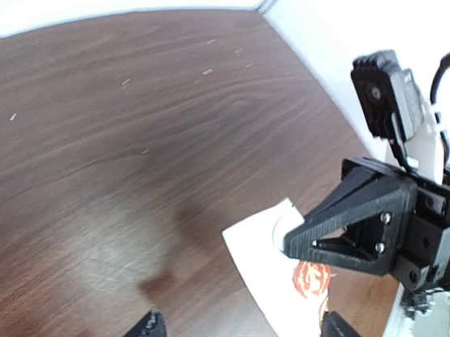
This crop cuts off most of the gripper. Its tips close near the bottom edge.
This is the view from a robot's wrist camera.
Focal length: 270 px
The red round sticker at (311,278) closer than 1 in to the fingertips?
no
